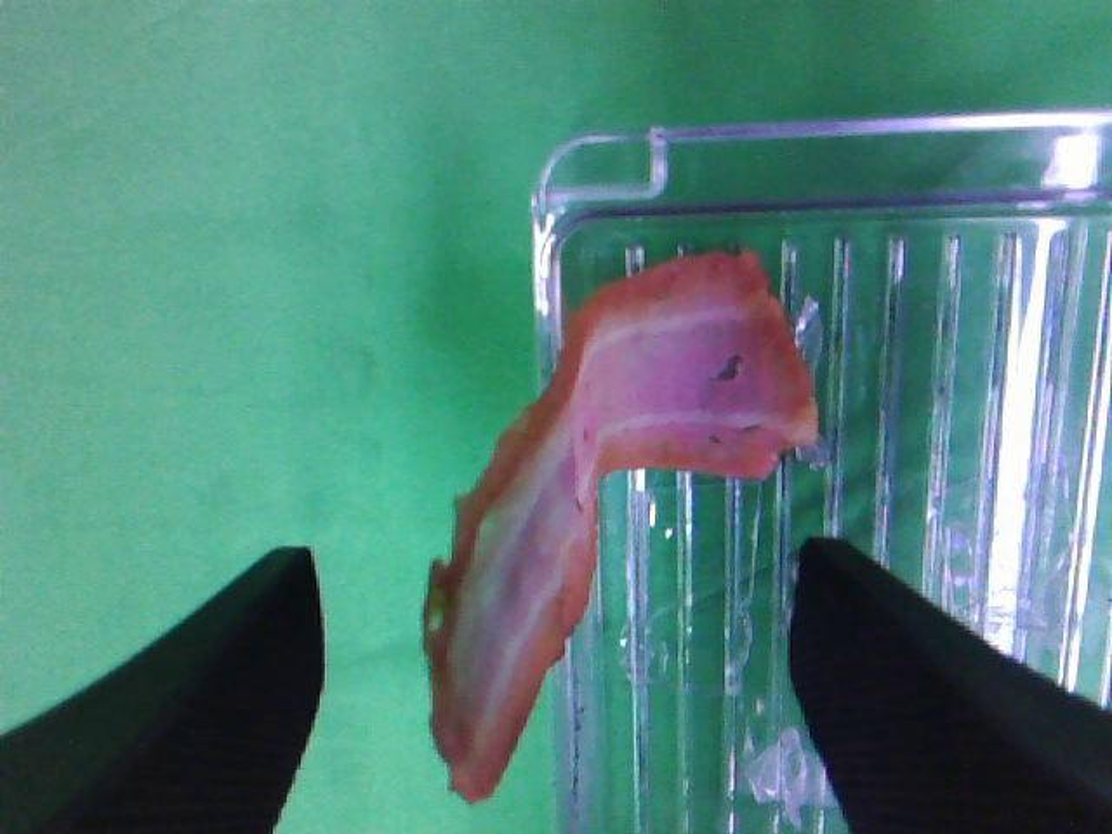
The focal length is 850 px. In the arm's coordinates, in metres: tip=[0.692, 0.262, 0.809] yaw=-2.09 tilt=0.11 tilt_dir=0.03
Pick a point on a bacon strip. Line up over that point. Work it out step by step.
Bacon strip: at (600, 452)
Spot straight below the gripper: (554, 574)
Offset right in the image: about 0.008 m
Offset up in the image: about -0.002 m
Image right, in the arm's axes = (cos(yaw), sin(yaw)) = (cos(-2.09), sin(-2.09)) = (-0.496, -0.868)
Image up, in the arm's axes = (-sin(yaw), cos(yaw)) = (0.868, -0.496)
Move = offset right * image right + offset up * image up = 0.008 * (-0.496, -0.868) + (-0.002) * (0.868, -0.496) = (-0.006, -0.006) m
Goal = tip + move = (0.692, 0.262) + (-0.006, -0.006) = (0.686, 0.256) m
Distance to move = sqrt((-0.006)^2 + (-0.006)^2) = 0.008 m
Lined up before the move (within 0.02 m)? 0.008 < 0.02, so yes
